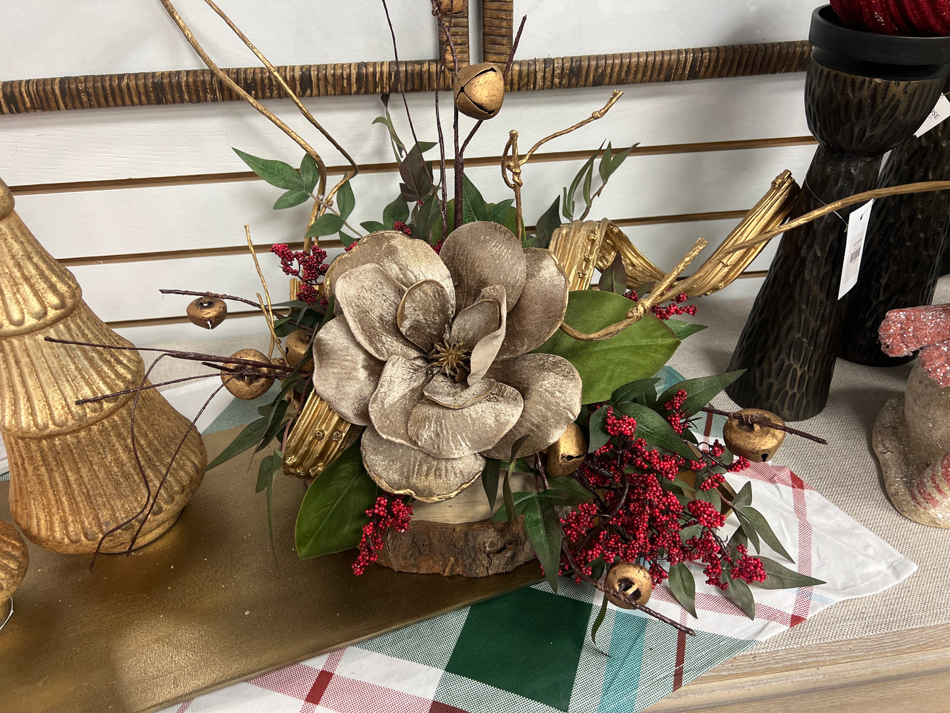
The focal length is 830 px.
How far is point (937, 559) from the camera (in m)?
0.62
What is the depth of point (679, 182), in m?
0.82
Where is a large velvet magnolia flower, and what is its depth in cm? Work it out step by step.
Pixel: (444, 356)
Edges: (426, 500), (465, 224)
Size in pixels = √((465 - 426)² + (500 - 224)²) = 279 px
Physical size ≈ 16.1 cm
Depth = focal length × physical size / size in pixels = 830 × 16.1 / 279 = 47.9 cm
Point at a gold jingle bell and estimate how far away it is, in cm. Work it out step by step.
Pixel: (753, 435)
Edges: (722, 430), (783, 440)
Size in pixels = √((783 - 722)² + (440 - 430)²) = 62 px
Physical size ≈ 3.8 cm
Depth = focal length × physical size / size in pixels = 830 × 3.8 / 62 = 50.9 cm
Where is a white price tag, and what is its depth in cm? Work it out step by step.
Pixel: (854, 247)
Edges: (840, 298), (868, 200)
Size in pixels = √((868 - 840)² + (298 - 200)²) = 102 px
Physical size ≈ 8.1 cm
Depth = focal length × physical size / size in pixels = 830 × 8.1 / 102 = 65.9 cm
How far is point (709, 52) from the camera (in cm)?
71.2
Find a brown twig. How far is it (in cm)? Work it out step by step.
Pixel: (181, 354)
Edges: (46, 339), (292, 367)
Size in pixels = √((292 - 46)² + (367 - 339)²) = 248 px
Physical size ≈ 14.6 cm
Depth = focal length × physical size / size in pixels = 830 × 14.6 / 248 = 48.9 cm
